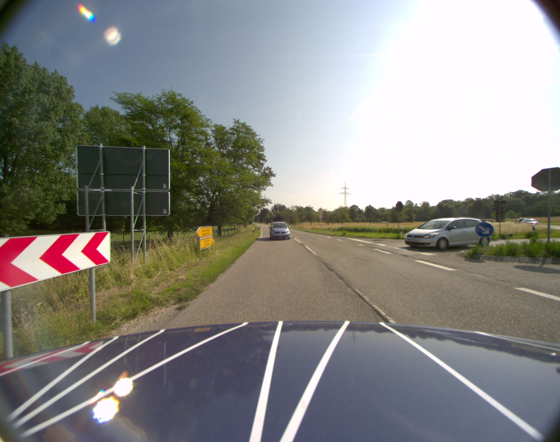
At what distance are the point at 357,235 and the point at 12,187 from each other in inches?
2024

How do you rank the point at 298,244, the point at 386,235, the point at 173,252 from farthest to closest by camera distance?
the point at 386,235, the point at 298,244, the point at 173,252

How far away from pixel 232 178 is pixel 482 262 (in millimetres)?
21849

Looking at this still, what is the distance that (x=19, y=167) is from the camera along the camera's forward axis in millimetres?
37435

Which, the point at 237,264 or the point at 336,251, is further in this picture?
the point at 336,251

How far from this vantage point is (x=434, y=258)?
8223 millimetres

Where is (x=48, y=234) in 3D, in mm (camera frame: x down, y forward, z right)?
(2915, 50804, -60151)

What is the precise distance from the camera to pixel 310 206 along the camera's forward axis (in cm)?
7430

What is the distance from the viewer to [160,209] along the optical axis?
5672mm

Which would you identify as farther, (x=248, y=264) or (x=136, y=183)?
(x=248, y=264)

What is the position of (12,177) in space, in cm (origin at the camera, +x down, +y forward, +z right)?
(-744, 3239, -4431)

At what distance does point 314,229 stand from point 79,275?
30530 millimetres

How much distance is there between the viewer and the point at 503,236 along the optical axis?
15.1 meters

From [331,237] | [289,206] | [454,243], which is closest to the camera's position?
[454,243]

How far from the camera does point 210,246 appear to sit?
34.2 ft

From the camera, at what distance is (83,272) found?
9.46 feet

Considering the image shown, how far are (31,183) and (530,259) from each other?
55.4 m

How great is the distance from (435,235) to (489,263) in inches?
99.3

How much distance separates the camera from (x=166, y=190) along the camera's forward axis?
569 cm

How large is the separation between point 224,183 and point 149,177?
16.7 m

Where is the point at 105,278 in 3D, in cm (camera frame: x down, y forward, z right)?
(128, 455, -406)

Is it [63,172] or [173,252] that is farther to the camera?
[63,172]

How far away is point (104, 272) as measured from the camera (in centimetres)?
331
